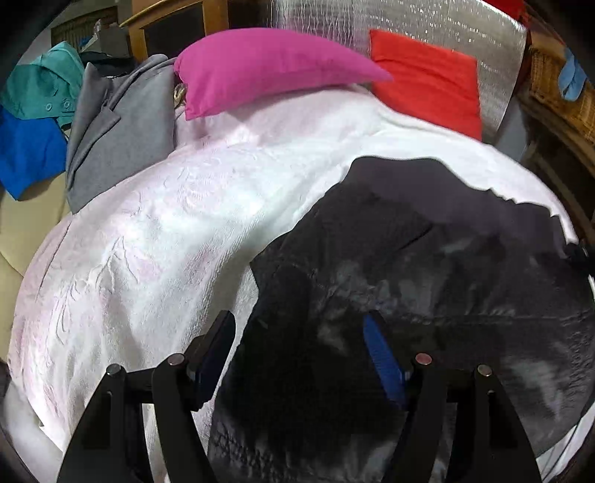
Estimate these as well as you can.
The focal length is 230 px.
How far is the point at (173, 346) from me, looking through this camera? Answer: 6 inches.
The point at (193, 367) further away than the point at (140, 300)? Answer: Nope.
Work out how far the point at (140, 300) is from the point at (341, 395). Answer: 8 inches.
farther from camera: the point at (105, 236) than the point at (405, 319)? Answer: Yep.
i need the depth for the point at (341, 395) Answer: 4 inches.
